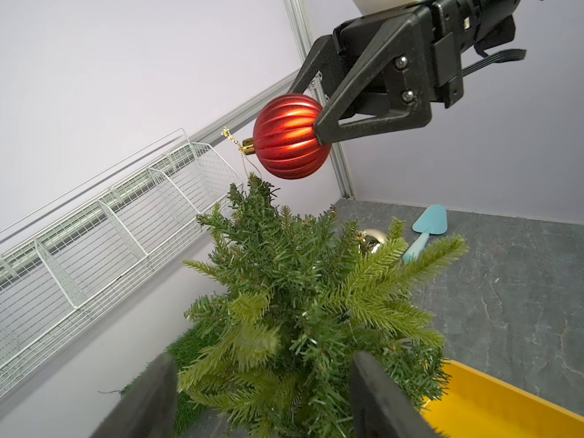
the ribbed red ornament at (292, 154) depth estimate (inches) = 7.2
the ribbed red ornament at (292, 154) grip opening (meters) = 0.040
